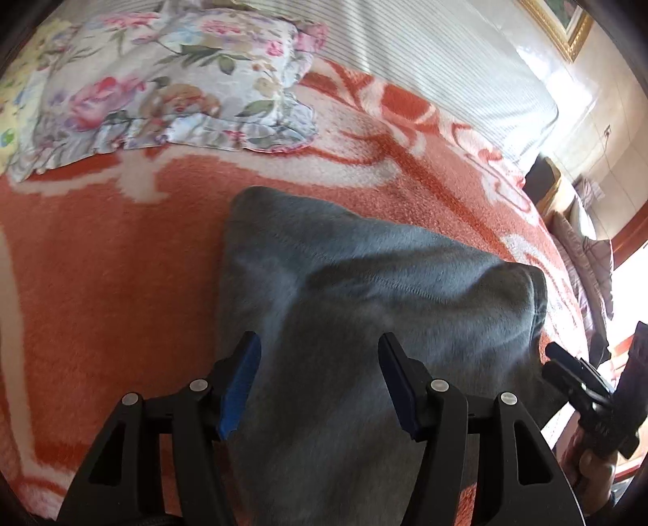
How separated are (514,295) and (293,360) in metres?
0.198

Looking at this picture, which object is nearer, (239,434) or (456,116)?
(239,434)

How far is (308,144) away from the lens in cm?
27.5

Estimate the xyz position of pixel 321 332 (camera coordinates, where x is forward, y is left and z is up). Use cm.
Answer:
(14.2, -0.1, -3.5)

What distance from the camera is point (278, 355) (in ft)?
0.432

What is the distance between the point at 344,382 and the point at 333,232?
3.68 inches

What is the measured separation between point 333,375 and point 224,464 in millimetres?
92

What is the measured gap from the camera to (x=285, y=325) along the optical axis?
5.56 inches

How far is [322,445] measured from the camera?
0.108 meters

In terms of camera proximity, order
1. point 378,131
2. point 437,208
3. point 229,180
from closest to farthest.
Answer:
point 229,180 → point 437,208 → point 378,131

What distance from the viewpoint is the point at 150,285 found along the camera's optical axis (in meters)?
0.156

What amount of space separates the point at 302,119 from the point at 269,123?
51 millimetres

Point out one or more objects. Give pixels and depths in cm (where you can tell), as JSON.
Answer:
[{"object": "grey pants", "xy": [364, 307], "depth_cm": 15.2}, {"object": "floral pillow", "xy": [161, 81]}]

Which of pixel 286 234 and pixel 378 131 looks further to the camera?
pixel 378 131

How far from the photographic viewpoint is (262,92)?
23.2cm

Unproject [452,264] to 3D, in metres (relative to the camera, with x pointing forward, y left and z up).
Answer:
(0.178, -0.106, 0.005)

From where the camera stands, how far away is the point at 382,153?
0.324 m

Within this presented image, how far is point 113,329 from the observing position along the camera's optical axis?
0.132 m
